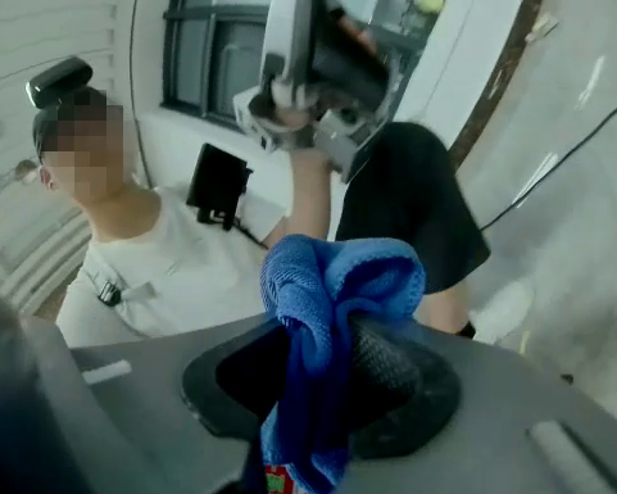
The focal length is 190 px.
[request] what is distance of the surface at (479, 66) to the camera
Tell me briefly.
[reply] The scene depth at the surface at (479, 66) is 39.9 cm.
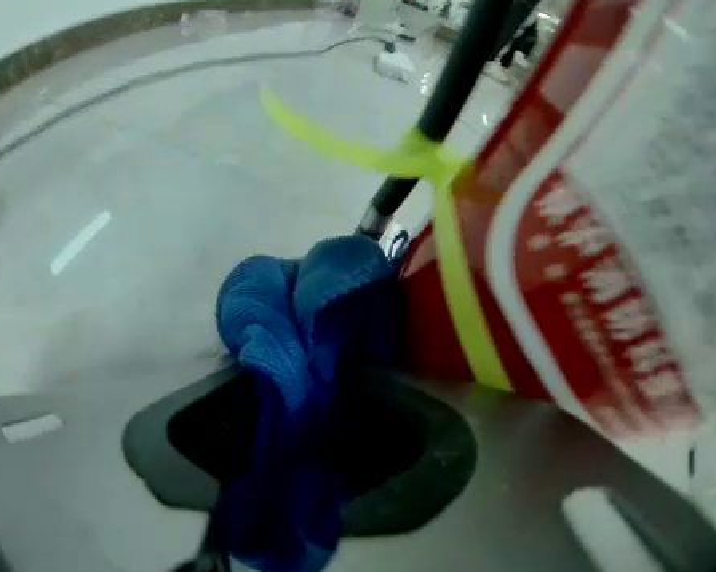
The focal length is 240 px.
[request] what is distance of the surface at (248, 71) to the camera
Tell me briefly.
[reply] The scene depth at the surface at (248, 71) is 30.5 cm.
